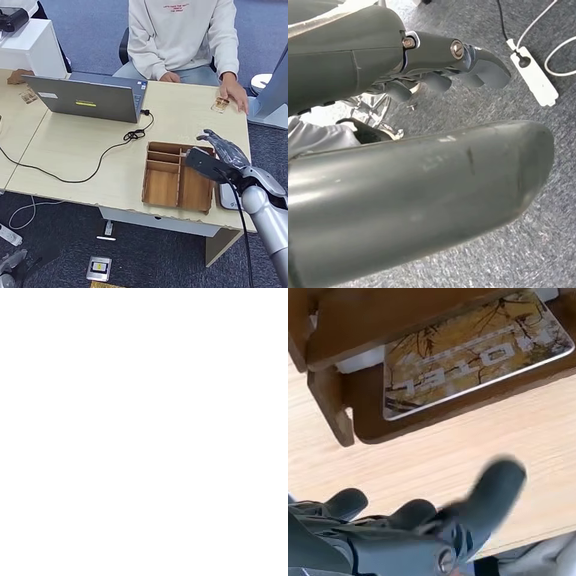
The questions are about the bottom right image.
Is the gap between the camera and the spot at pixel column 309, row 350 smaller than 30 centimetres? Yes.
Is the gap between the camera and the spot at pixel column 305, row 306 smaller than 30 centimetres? Yes.
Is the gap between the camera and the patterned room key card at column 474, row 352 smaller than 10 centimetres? No.
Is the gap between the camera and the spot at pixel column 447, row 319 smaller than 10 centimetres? No.
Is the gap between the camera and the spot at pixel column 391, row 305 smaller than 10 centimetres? No.
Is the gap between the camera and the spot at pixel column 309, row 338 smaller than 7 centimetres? No.
